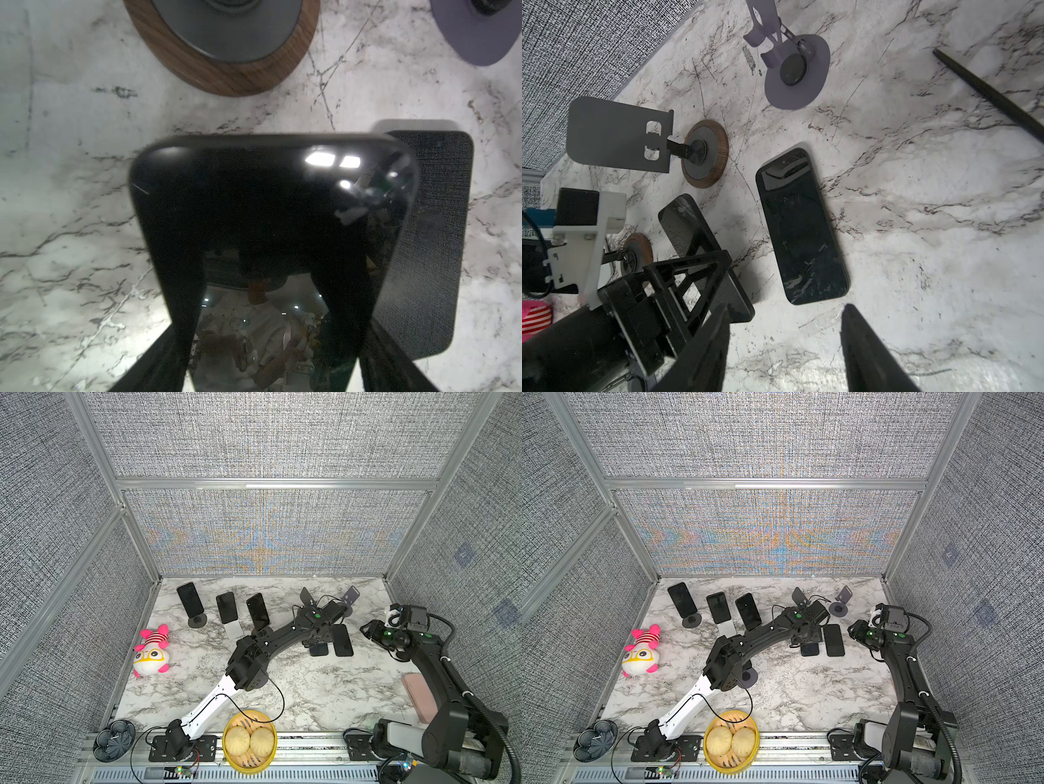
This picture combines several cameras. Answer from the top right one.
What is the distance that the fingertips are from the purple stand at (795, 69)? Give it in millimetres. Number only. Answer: 243
